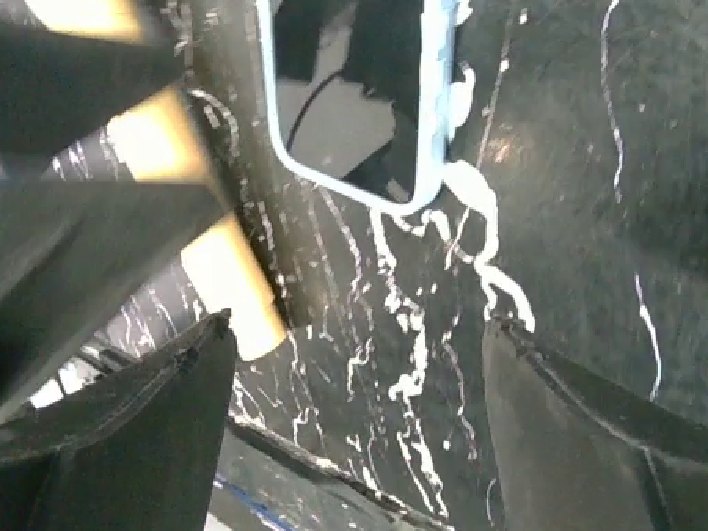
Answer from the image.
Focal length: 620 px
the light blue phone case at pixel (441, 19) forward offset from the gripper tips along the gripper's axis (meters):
0.079
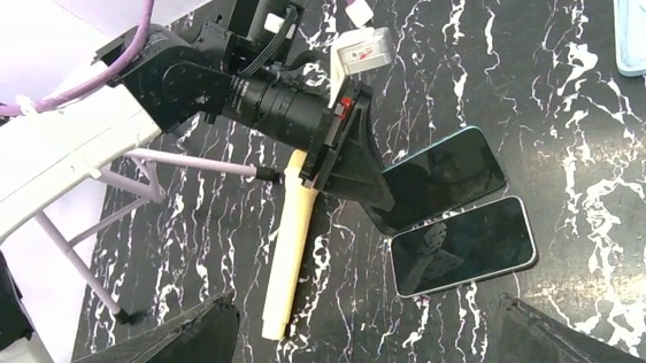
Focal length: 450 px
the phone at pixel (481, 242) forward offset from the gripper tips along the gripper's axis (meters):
0.206
